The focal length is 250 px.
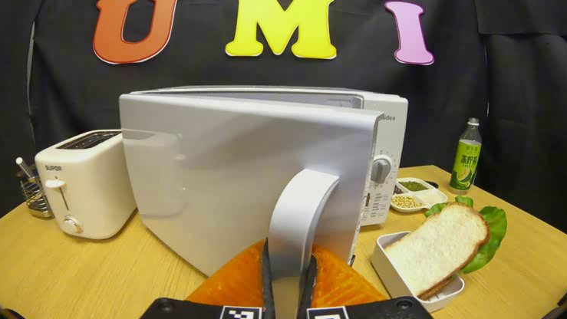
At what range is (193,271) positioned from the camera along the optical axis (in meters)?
0.270

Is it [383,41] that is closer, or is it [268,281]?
[268,281]

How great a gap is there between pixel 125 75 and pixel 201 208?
630 millimetres

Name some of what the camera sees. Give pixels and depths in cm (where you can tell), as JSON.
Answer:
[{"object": "wooden table", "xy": [55, 281]}, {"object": "microwave oven", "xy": [262, 166], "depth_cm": 14.0}]

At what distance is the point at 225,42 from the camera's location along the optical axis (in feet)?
2.025

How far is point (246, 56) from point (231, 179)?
60.4cm

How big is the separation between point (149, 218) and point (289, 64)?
595 mm

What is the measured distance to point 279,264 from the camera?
0.118m

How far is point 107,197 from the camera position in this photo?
29.8cm

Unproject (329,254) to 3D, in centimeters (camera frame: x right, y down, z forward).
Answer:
(2.4, 5.9, 12.3)

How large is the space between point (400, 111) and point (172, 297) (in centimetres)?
39.0

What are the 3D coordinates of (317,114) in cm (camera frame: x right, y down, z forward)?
(1.7, -2.5, 11.8)

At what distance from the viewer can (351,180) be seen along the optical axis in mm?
118

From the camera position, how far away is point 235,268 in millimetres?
109

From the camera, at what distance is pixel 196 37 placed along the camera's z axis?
0.595 metres

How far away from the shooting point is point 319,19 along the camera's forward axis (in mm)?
636

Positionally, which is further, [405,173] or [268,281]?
[405,173]

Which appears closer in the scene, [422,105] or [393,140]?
[393,140]
